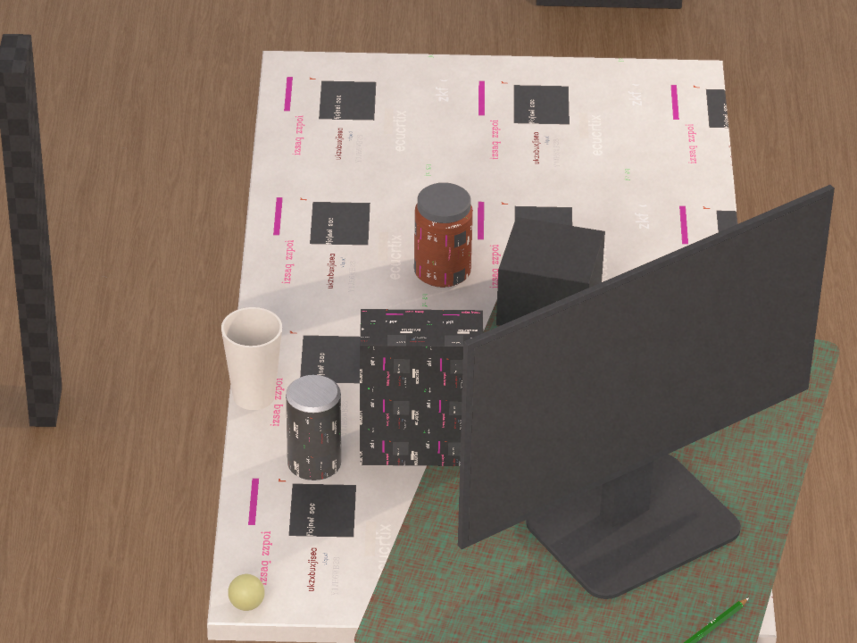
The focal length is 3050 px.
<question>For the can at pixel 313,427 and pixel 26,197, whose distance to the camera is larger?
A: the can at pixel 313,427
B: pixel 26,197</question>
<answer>B</answer>
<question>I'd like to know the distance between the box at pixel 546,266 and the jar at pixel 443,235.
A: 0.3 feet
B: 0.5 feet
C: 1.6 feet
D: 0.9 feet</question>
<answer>B</answer>
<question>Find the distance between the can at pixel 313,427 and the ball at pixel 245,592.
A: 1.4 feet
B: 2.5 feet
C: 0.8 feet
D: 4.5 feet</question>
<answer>C</answer>
